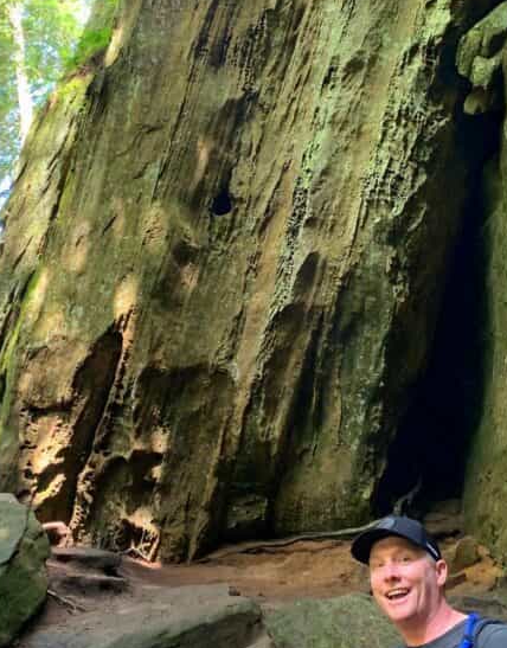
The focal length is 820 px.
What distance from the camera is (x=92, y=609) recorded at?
301 inches

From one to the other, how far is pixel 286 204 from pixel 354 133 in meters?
1.27

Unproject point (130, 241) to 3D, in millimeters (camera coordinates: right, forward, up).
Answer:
(-1675, 11106, 1134)

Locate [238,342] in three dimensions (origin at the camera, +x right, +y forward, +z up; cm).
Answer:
(-20, 1069, -24)

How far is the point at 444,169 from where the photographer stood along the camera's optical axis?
10138mm

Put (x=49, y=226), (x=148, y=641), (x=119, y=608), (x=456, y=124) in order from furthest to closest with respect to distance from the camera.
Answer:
(x=49, y=226) → (x=456, y=124) → (x=119, y=608) → (x=148, y=641)

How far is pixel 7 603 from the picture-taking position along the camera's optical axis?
680cm

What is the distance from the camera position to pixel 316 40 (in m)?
11.2

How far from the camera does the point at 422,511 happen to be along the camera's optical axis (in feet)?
34.0

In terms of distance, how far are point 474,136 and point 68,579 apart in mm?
7092

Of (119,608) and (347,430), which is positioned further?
(347,430)

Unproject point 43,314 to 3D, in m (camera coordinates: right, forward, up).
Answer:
(-2.92, 11.27, 0.13)

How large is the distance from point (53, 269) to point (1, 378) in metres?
1.80

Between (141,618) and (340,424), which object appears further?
(340,424)

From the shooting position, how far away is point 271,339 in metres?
10.4

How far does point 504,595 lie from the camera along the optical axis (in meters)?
7.42

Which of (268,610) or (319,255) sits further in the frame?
(319,255)

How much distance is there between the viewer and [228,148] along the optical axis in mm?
11409

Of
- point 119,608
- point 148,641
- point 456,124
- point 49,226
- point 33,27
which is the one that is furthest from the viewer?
point 33,27

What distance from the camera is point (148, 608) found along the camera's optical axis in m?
7.64

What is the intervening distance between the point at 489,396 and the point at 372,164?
3126mm

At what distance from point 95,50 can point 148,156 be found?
383 centimetres

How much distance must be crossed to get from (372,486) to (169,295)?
11.6 ft
